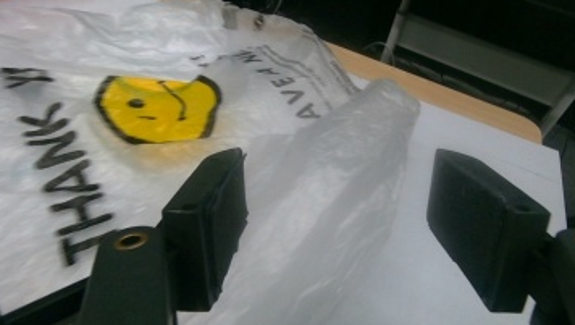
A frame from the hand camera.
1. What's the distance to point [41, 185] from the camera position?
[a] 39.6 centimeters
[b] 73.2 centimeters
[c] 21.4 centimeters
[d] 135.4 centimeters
c
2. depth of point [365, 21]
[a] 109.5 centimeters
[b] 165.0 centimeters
b
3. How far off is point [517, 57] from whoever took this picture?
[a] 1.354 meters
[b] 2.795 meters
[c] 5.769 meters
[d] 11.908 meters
a
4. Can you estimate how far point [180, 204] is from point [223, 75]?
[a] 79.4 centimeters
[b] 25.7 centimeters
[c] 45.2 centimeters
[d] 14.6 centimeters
b
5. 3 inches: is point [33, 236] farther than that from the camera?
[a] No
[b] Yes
b
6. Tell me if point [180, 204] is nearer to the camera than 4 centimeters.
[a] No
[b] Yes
a
